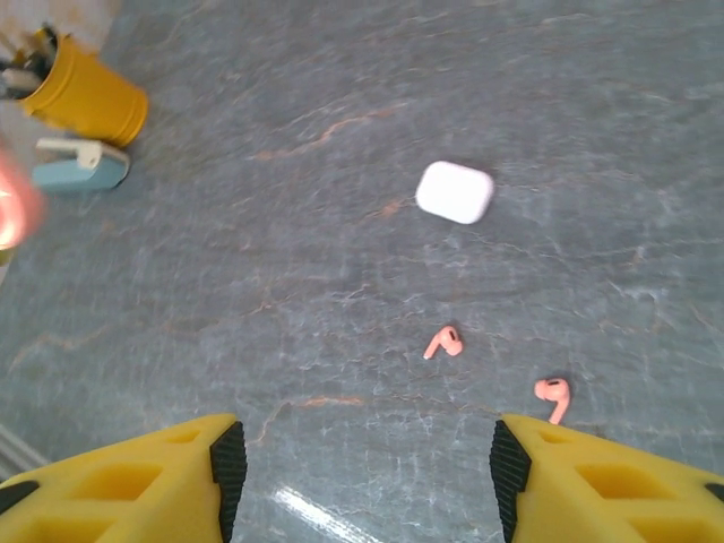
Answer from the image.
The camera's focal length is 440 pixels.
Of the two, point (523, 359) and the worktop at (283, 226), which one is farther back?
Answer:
The worktop at (283, 226)
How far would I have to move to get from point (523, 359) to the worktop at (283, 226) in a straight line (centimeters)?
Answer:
25 centimeters
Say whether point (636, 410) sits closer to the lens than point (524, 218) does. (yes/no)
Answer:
Yes
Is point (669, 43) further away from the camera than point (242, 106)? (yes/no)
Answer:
No
